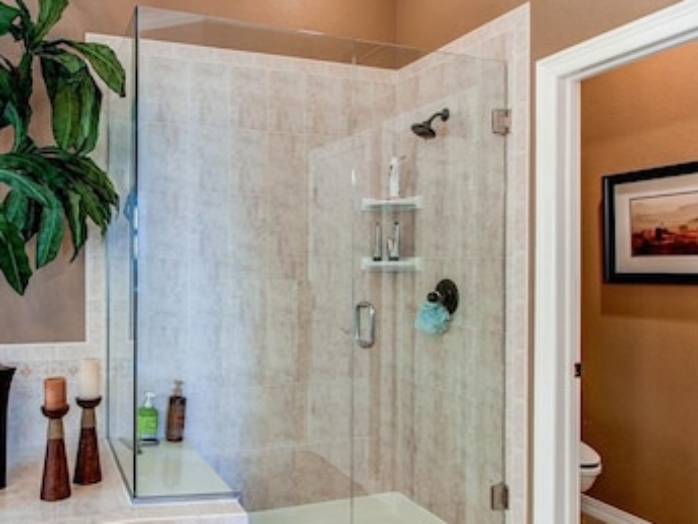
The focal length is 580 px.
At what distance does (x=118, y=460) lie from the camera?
7.22ft

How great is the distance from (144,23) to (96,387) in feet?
4.64

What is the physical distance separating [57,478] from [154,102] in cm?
152

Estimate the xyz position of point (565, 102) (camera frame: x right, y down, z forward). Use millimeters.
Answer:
(775, -591, 2299)

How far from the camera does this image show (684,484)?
9.72 feet

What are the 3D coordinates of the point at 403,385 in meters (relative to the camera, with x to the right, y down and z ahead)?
(0.24, 0.60, 2.89)

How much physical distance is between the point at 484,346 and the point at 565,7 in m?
1.35

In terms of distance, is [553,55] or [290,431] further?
[290,431]

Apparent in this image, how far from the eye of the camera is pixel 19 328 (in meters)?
2.23

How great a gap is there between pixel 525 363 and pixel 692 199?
4.03 ft

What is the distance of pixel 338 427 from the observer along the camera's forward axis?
2820mm

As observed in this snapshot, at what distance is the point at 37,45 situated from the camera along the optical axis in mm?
1909

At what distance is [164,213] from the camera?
7.91ft

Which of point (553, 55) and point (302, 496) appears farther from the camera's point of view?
point (302, 496)

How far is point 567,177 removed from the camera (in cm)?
229

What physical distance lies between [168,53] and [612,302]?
2569 mm

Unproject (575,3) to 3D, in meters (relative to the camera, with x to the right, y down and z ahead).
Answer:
(0.78, -0.92, 2.21)

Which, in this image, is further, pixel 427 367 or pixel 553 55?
pixel 427 367

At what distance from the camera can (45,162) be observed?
1.82m

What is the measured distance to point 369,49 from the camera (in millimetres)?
2752

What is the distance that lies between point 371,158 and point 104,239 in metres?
1.27
